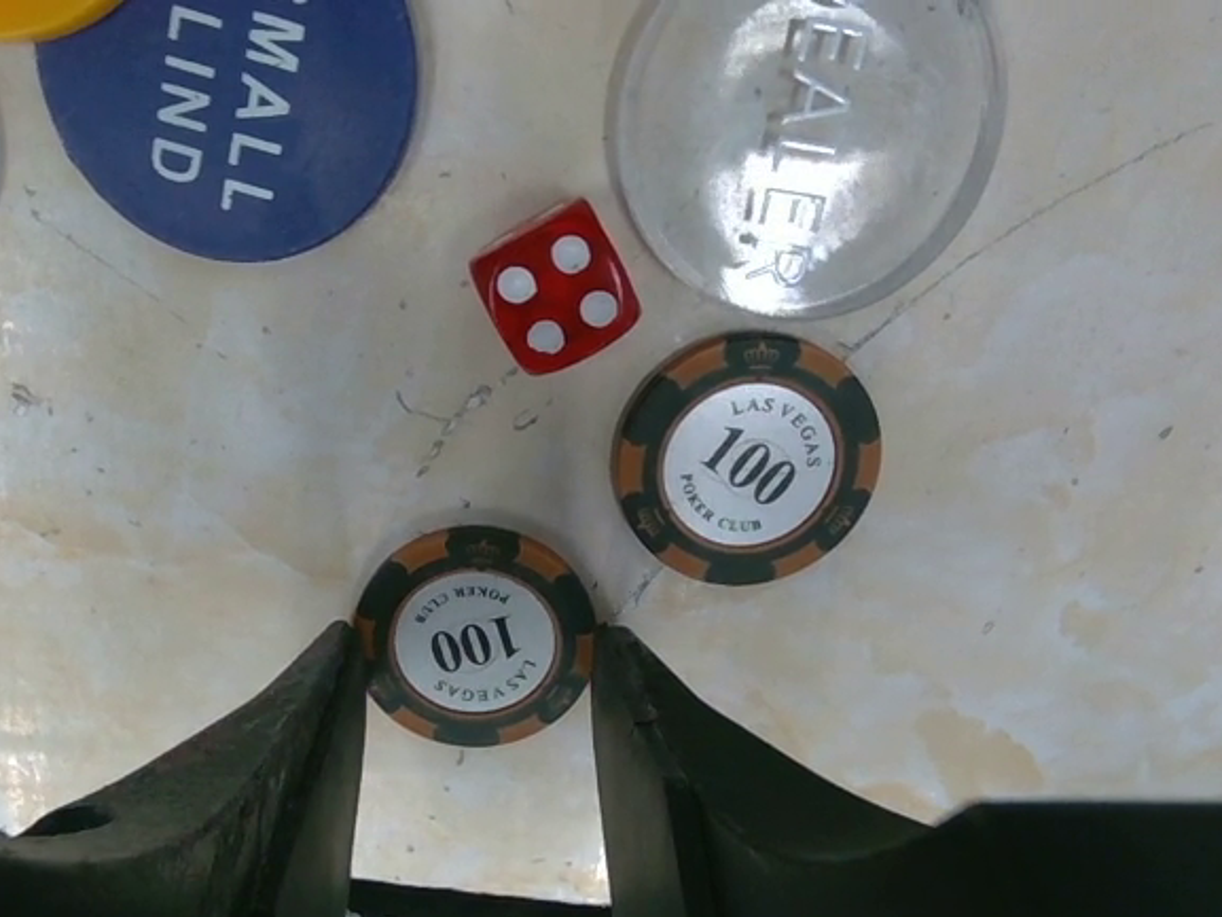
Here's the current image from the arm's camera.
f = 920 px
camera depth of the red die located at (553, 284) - 113 mm
